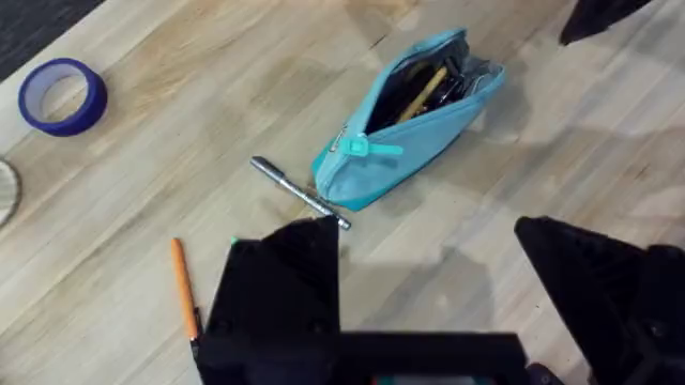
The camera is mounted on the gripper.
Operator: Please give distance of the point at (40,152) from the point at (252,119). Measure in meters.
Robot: 0.268 meters or so.
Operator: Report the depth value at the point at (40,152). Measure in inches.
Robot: 19.1 inches from the camera.
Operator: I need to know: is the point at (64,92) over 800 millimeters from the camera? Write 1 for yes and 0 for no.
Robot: 0
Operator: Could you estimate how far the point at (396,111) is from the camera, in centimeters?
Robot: Estimated at 43.5 centimeters.
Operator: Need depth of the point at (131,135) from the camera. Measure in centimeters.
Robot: The camera is 48.4 centimeters from the point at (131,135).
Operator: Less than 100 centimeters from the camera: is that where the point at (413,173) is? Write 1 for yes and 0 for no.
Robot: 1
